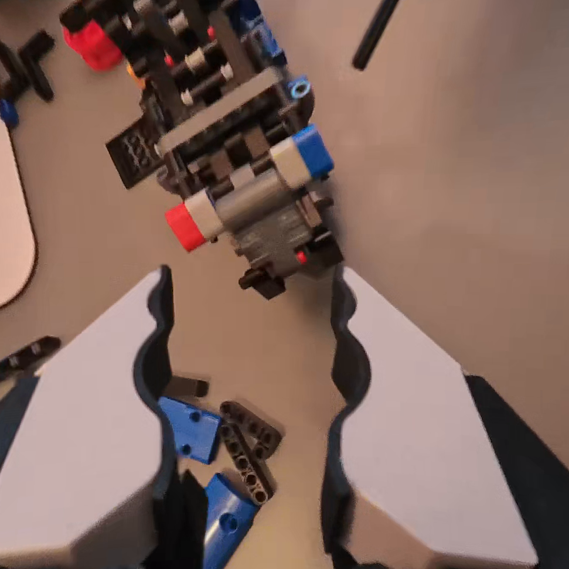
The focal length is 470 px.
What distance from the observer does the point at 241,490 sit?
211 millimetres

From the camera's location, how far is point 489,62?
0.23 m

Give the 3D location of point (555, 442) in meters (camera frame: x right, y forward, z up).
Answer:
(0.104, 0.187, -0.063)

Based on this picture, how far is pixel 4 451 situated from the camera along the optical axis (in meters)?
0.07

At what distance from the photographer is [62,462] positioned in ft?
0.23

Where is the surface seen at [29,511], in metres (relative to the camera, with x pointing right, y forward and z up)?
(-0.036, 0.062, -0.033)

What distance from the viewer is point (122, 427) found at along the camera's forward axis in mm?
77

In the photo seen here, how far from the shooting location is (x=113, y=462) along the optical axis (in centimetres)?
7.0

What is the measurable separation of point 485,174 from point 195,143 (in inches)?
4.94

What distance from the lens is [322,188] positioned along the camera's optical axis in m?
0.23

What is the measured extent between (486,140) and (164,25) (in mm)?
149

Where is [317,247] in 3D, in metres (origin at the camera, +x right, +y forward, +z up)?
(0.011, 0.169, 0.012)

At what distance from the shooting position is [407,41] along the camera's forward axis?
240mm

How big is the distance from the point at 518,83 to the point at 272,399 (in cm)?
17.7

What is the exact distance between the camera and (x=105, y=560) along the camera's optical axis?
0.199 ft
